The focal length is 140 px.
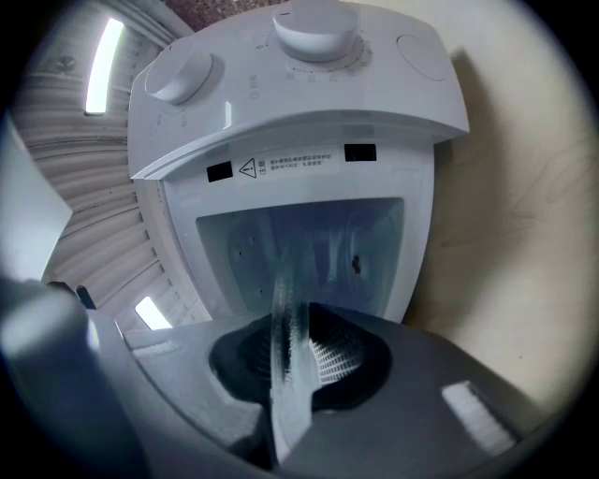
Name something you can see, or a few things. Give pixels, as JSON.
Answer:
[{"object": "turntable plate", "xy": [284, 341]}, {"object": "warning label", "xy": [294, 164]}, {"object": "control knobs", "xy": [316, 27]}]

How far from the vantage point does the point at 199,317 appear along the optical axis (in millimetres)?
1769

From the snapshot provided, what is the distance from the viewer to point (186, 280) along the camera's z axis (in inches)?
60.45

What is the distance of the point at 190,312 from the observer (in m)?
1.721

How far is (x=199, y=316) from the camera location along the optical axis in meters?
1.756
